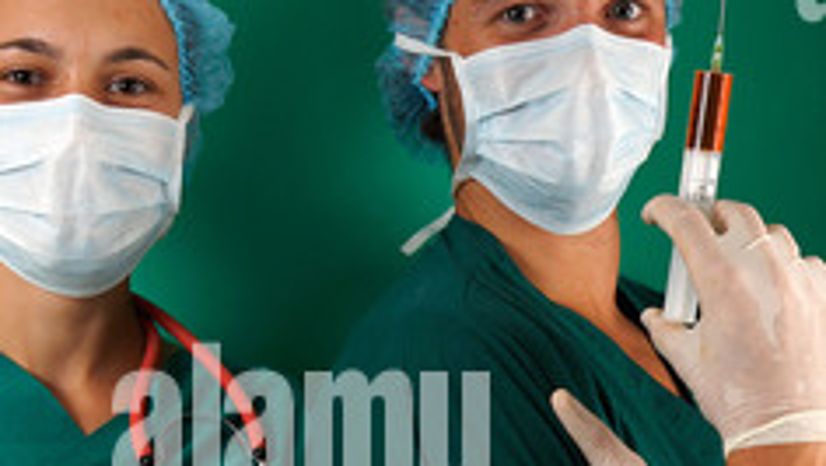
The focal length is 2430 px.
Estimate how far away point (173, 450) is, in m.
1.510
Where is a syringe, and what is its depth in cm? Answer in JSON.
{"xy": [701, 162], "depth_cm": 139.9}
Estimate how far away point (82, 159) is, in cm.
148.6
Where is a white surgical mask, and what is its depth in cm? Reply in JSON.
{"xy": [558, 120], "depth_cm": 144.1}
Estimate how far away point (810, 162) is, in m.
1.757
